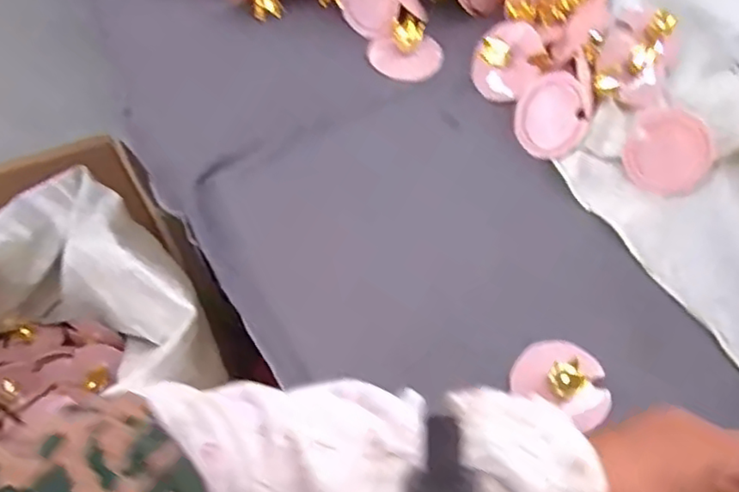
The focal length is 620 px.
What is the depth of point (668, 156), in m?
0.566
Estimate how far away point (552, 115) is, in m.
0.579
